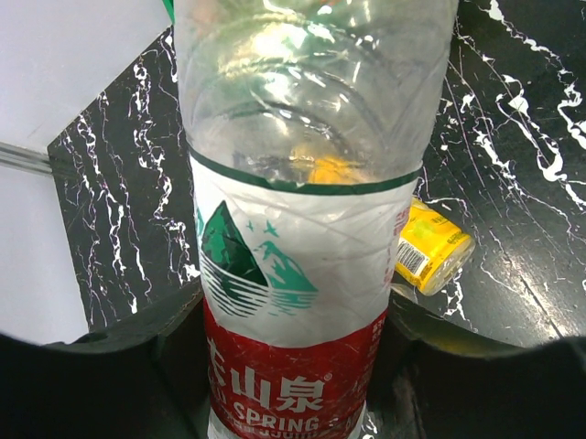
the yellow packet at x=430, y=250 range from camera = 30.8 centimetres
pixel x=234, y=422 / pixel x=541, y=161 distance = 37.1 centimetres
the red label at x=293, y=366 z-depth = 8.2 centimetres
